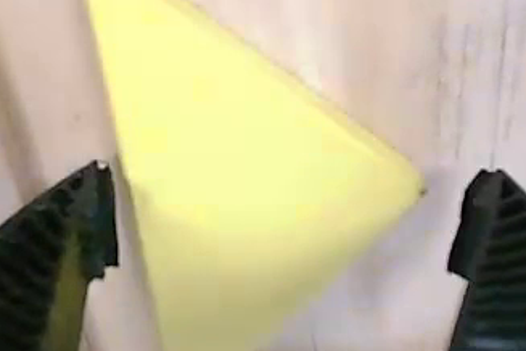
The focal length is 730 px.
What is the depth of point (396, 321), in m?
0.162
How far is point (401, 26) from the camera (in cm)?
13.1
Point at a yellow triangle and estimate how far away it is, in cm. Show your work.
Pixel: (226, 168)
Edge pixels: (124, 182), (366, 128)
Apparent size = sqrt((366 - 124)^2 + (182 - 128)^2) = 248 px
Real size ≈ 4.7 cm
Depth = focal length * real size / apparent size = 730 * 4.7 / 248 = 13.8 cm
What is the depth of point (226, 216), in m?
0.142
